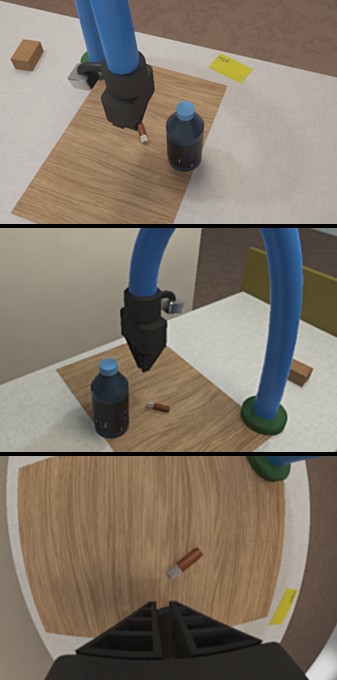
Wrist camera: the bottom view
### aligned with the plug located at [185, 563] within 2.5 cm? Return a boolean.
false

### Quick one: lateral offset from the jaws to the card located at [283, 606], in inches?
My estimate is 10.5 in right.

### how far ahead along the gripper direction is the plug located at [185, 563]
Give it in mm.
75 mm or so.

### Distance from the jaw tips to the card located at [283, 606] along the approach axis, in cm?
It's 9.8 cm.

